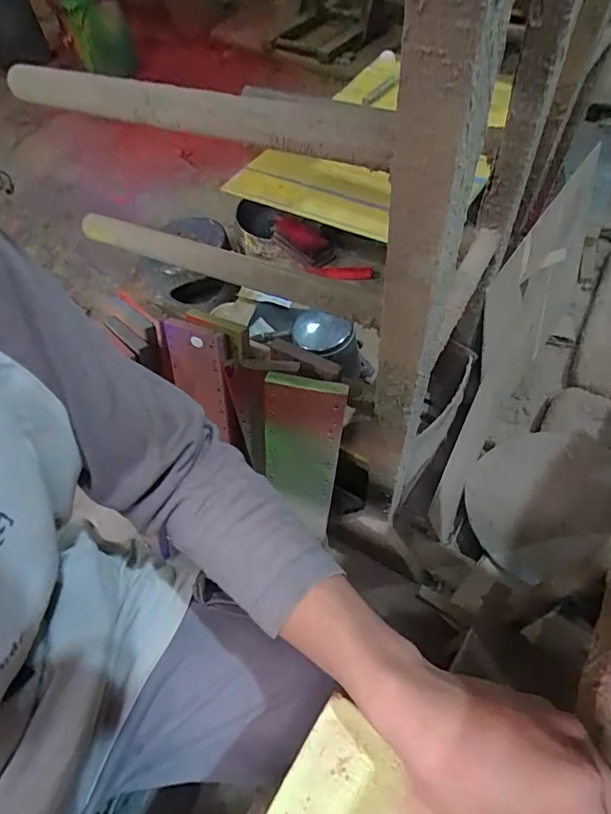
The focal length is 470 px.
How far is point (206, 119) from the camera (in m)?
0.341
